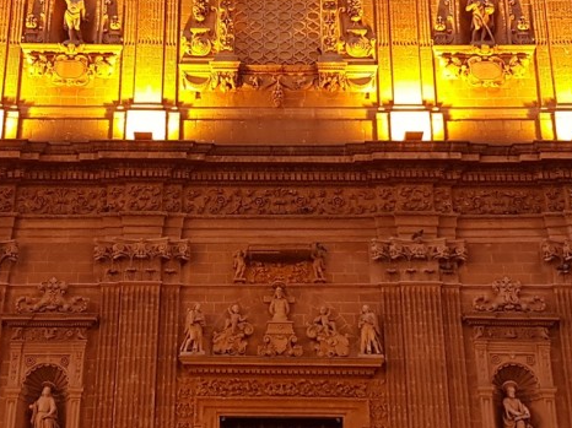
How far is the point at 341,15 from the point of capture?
59.4 feet

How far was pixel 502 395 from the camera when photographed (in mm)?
16012

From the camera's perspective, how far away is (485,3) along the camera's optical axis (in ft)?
59.8

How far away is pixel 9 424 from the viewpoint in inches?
609

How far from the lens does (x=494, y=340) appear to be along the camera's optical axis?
16173 mm

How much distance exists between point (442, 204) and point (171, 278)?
14.2 feet

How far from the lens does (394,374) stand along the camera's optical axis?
51.7ft

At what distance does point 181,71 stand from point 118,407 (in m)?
5.64

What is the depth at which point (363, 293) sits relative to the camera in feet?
53.4

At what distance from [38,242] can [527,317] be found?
24.7 ft

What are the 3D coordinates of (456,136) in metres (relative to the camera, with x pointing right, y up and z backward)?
(2.76, 1.26, -17.41)

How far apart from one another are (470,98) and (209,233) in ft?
16.3

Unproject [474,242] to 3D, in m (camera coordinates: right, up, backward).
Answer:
(2.91, -0.43, -16.62)

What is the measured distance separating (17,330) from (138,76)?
4.56m

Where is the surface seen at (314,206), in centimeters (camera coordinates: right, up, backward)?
(45, 12, -1666)

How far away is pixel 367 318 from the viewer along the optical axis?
626 inches

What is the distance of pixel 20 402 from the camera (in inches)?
617

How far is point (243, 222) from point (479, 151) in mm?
3840
